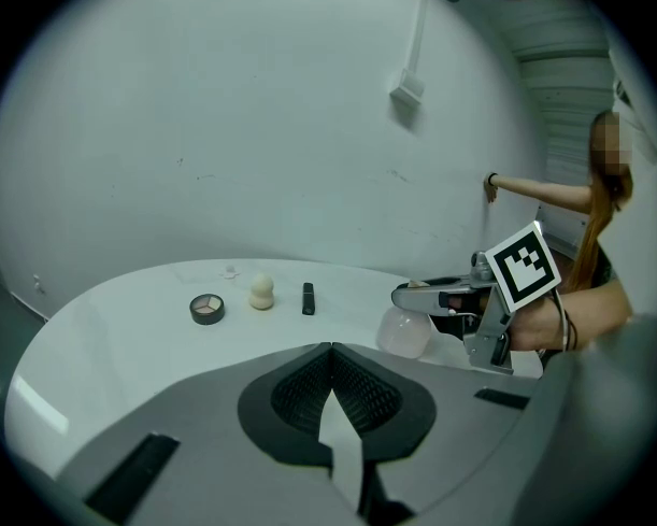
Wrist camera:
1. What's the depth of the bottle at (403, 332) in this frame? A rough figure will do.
The bottle at (403, 332) is at a depth of 20 cm.
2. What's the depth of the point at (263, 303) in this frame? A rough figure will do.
The point at (263, 303) is at a depth of 25 cm.
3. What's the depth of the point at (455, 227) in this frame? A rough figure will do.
The point at (455, 227) is at a depth of 59 cm.
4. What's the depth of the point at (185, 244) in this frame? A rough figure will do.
The point at (185, 244) is at a depth of 36 cm.
